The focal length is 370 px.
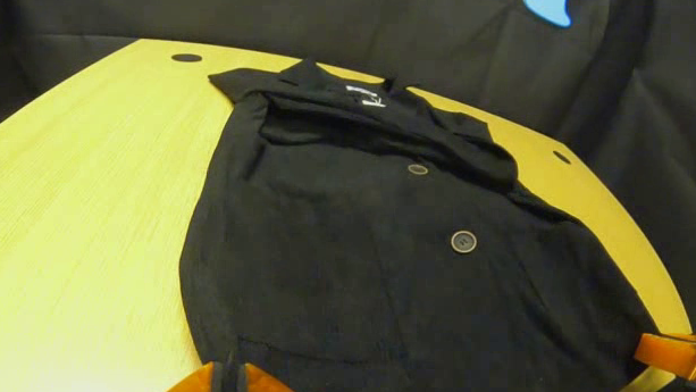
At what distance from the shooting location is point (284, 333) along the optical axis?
0.170 meters

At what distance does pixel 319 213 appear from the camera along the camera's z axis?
26.5cm

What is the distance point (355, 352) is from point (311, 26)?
28.84 inches

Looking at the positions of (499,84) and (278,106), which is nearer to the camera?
(278,106)

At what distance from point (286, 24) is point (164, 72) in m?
0.355

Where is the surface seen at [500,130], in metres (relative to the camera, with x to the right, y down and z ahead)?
(0.352, -0.166, 0.752)

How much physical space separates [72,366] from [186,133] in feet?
0.852

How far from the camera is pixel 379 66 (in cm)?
78.0

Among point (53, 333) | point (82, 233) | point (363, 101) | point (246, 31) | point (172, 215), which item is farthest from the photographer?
point (246, 31)

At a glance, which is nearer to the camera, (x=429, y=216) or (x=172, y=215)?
(x=172, y=215)

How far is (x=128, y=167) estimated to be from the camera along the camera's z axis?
0.244m

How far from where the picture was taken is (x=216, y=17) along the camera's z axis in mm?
647

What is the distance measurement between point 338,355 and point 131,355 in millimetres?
105

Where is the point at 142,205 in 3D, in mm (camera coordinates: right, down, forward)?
(-139, 6, 217)

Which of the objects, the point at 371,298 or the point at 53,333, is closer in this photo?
the point at 53,333

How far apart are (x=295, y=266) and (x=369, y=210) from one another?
0.303 ft

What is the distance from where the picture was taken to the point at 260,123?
0.321m

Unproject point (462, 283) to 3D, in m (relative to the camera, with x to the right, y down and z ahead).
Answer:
(0.087, 0.068, 0.248)

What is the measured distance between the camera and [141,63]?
1.507 feet

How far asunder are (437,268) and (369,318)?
78mm

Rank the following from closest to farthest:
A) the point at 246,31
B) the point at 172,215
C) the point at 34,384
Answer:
the point at 34,384, the point at 172,215, the point at 246,31

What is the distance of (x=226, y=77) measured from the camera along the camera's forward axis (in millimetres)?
421

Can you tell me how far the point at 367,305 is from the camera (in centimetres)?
20.7
